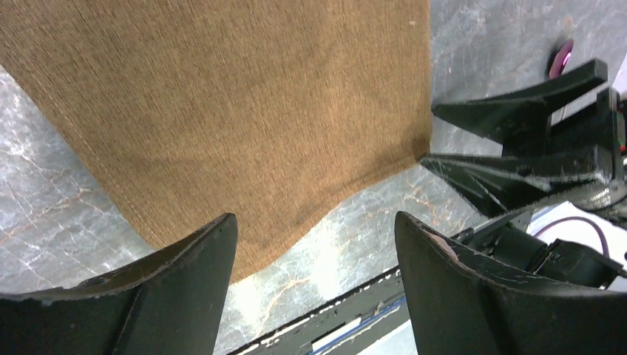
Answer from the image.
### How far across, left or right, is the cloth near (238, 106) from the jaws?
left 0.047 m

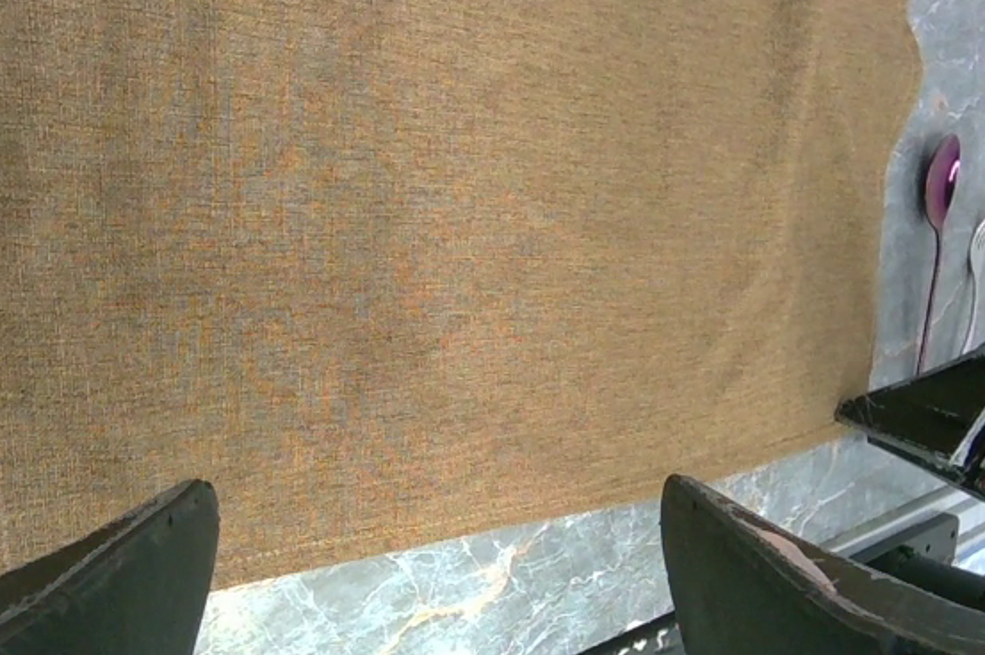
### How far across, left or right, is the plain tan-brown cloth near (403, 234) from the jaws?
left 0.011 m

